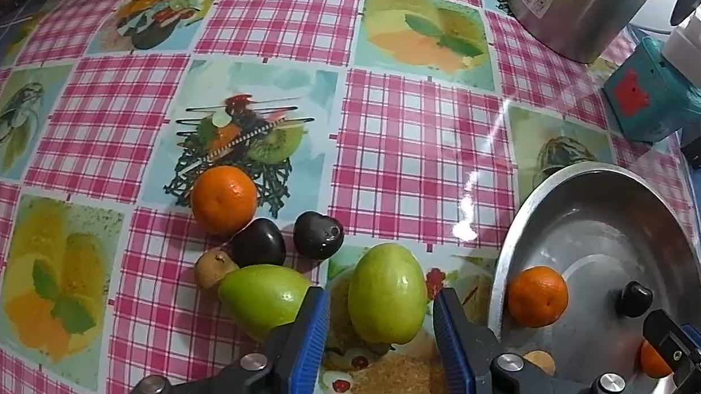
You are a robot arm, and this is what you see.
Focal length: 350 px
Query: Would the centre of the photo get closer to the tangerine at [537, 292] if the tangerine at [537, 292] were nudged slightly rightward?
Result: no
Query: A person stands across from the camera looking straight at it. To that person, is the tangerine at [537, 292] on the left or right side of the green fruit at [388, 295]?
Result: left
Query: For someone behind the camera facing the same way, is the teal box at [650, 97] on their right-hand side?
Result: yes
